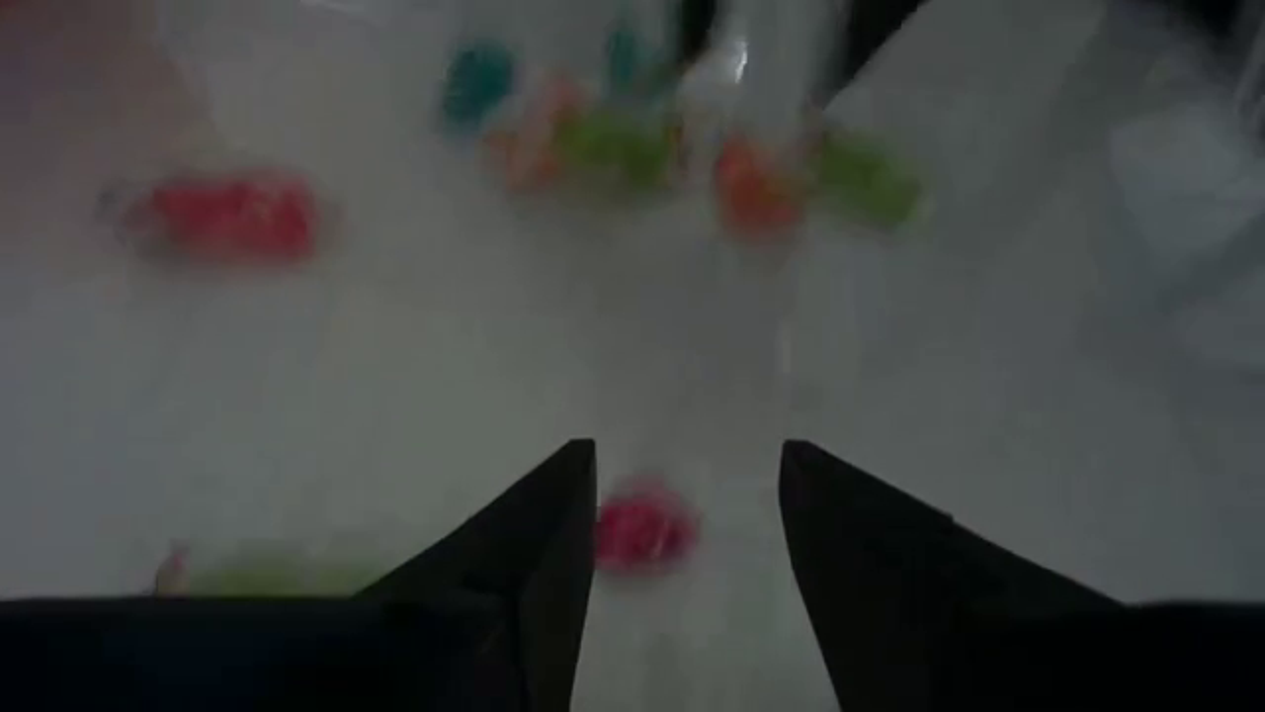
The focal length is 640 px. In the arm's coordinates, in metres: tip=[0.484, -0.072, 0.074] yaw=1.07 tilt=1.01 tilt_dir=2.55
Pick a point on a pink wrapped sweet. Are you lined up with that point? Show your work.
Pink wrapped sweet: at (643, 533)
Spot straight below the gripper: (643, 592)
Error right in the picture ≈ 0.000 m
Error up in the picture ≈ 0.015 m
Picture right, in the arm's axes = (cos(yaw), sin(yaw)) = (cos(1.07), sin(1.07)) = (0.480, 0.877)
Picture up, in the arm's axes = (-sin(yaw), cos(yaw)) = (-0.877, 0.480)
Move = error right × picture right + error up × picture up = 0.000 × (0.480, 0.877) + 0.015 × (-0.877, 0.480) = (-0.013, 0.007) m
Target = tip + move = (0.484, -0.072) + (-0.013, 0.007) = (0.471, -0.065) m
Distance to move = √((-0.013)² + 0.007²) = 0.015 m
Lined up (within 0.02 m)? 0.015 < 0.02, so yes
